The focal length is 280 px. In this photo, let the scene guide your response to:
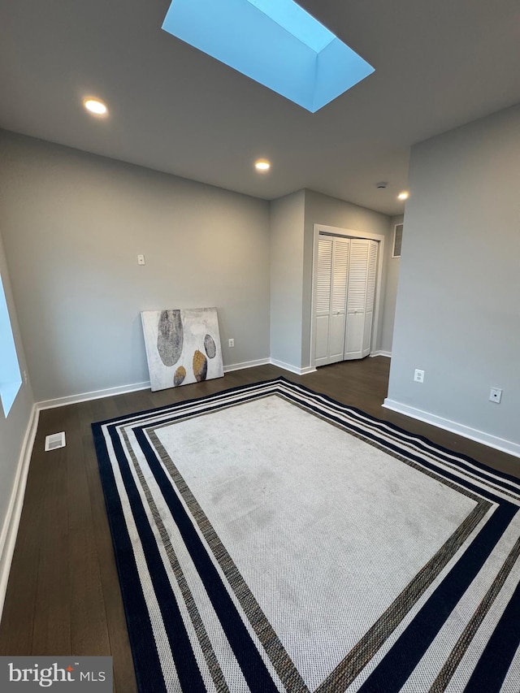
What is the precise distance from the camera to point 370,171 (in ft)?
9.83

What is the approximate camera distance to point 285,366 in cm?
426

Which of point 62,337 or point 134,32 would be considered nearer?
point 134,32

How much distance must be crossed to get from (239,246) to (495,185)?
9.09 feet

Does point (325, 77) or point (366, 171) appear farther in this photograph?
point (366, 171)

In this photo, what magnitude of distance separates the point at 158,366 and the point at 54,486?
66.4 inches

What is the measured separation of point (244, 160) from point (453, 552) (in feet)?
11.2

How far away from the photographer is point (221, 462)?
6.67 feet

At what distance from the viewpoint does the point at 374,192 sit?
3.60 meters

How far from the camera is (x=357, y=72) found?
5.54ft

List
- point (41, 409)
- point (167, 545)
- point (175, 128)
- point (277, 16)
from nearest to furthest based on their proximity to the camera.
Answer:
point (167, 545), point (277, 16), point (175, 128), point (41, 409)

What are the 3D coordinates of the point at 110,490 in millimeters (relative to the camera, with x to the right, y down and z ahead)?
(-960, 921, 1774)

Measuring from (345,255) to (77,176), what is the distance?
137 inches

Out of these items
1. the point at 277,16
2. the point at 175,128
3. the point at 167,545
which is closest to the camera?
the point at 167,545

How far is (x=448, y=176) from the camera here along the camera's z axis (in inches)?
89.5

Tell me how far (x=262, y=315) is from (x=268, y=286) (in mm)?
462

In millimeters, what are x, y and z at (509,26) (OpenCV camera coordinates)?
(1220, -1563, 1354)

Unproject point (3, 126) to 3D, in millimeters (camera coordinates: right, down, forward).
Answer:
(-2119, -1820, 2291)

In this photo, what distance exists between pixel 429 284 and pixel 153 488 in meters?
2.73

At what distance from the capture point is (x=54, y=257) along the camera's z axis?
8.89 feet

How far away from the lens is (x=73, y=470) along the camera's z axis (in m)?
1.96

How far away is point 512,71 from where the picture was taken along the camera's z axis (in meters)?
1.63

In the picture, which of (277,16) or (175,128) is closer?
(277,16)
